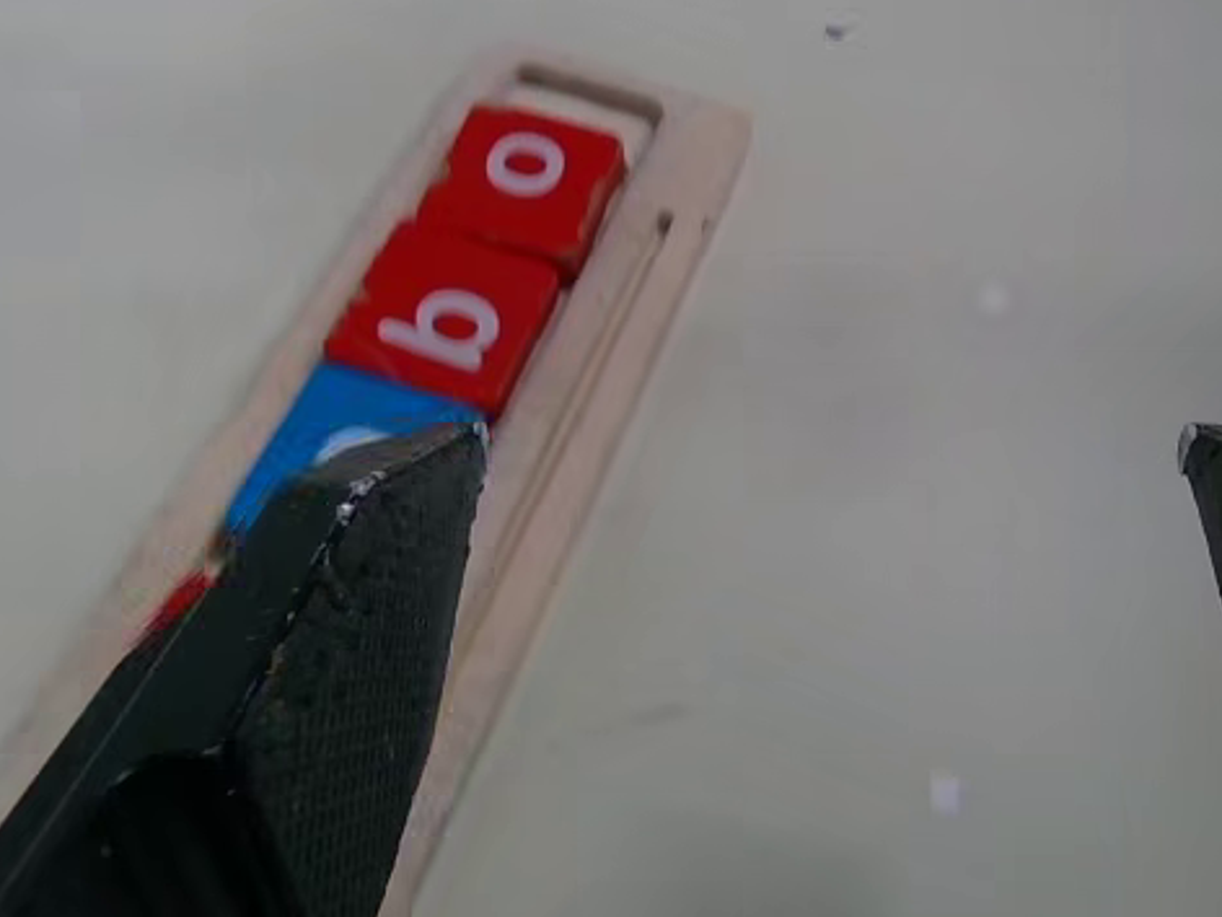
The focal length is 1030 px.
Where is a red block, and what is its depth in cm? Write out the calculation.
Position in the image: (446, 317)
Endpoints: (362, 285), (531, 345)
Size in the image = √((531 - 362)² + (345 - 285)²) = 179 px
Physical size ≈ 3.1 cm
Depth = focal length · physical size / size in the image = 1030 · 3.1 / 179 = 17.8 cm
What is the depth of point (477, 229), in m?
0.186
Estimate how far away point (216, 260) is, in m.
0.182
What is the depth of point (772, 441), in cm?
17.8
